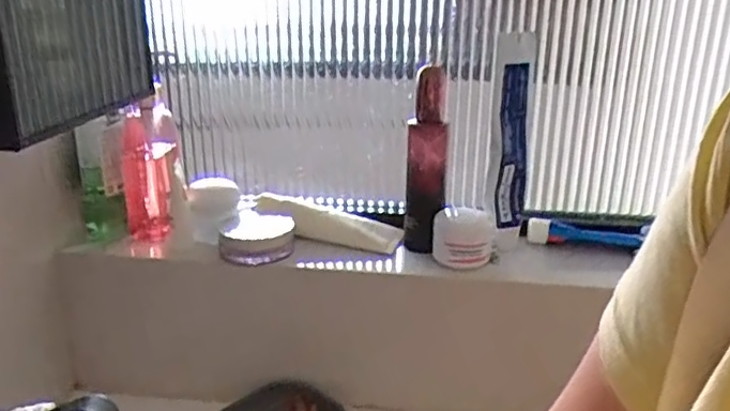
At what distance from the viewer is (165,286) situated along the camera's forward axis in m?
0.594

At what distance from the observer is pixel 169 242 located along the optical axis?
0.651m

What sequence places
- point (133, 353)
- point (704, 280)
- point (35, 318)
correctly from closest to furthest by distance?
1. point (704, 280)
2. point (35, 318)
3. point (133, 353)

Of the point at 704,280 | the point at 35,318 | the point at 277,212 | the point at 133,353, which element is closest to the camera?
the point at 704,280

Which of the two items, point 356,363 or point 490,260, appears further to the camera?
point 356,363

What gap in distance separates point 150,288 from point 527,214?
1.249 ft

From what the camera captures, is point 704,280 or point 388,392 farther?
point 388,392

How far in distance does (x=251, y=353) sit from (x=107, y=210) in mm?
210

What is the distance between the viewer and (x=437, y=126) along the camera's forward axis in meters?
0.616

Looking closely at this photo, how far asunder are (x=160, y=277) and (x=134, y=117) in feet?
0.544

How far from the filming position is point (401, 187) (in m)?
0.726

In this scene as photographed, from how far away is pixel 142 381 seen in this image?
62.7cm

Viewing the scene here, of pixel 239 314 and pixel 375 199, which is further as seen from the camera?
pixel 375 199

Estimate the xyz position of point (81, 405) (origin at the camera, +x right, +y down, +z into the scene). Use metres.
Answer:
(-0.132, 0.093, 0.300)

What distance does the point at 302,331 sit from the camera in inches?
25.79

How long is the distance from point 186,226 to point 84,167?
123 mm

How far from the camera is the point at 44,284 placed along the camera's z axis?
0.548 m

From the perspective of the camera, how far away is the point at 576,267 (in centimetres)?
62.3

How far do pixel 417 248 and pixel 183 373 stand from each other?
0.263 metres

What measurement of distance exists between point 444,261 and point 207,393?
27.8cm

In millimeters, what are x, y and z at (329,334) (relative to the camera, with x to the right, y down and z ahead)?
(-37, 133, 663)

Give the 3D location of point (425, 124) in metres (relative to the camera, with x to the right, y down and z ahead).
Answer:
(0.058, -0.077, 0.617)

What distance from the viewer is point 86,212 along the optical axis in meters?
0.649
